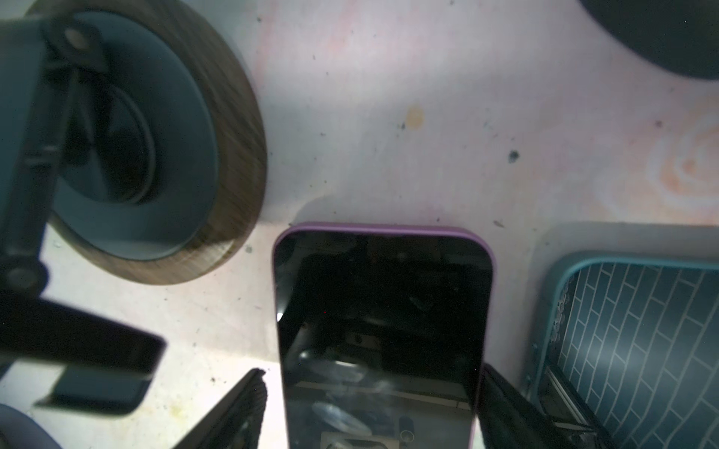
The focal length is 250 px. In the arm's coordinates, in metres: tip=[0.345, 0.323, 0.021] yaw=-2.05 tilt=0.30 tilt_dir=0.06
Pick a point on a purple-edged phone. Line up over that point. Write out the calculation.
Purple-edged phone: at (383, 292)
Spot straight below the gripper: (362, 379)
Gap right in the image ≈ 0.007 m
Gap up in the image ≈ 0.035 m
Image right, in the arm's axes = (cos(yaw), sin(yaw)) = (cos(-2.05), sin(-2.05)) = (-0.461, -0.887)
Image up, in the arm's axes = (-sin(yaw), cos(yaw)) = (0.887, -0.461)
Move = gap right · image right + gap up · image up = 0.007 · (-0.461, -0.887) + 0.035 · (0.887, -0.461) = (0.028, -0.022) m
New position = tip + move = (0.345, 0.323) + (0.028, -0.022) = (0.373, 0.301) m
Distance to move = √(0.028² + (-0.022)²) = 0.036 m
Already lined up (within 0.02 m)? 0.036 ≥ 0.02, so no
